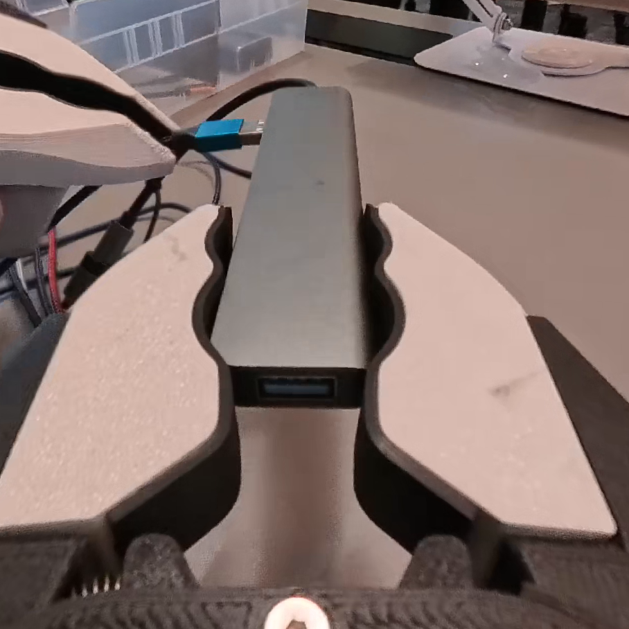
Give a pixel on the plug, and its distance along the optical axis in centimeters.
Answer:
(219, 136), 17.2 centimeters

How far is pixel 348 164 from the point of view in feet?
0.47

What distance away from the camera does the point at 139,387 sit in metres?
0.08

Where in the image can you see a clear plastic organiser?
(179,6)

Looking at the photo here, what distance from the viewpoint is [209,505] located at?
77 millimetres

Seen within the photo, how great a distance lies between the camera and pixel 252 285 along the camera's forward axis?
0.10 m

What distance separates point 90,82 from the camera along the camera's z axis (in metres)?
0.16

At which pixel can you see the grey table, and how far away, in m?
(568, 265), 0.286 m

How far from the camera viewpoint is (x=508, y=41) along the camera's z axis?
1.756 ft

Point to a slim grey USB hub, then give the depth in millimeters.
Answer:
(294, 157), 146 millimeters

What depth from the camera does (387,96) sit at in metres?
0.46
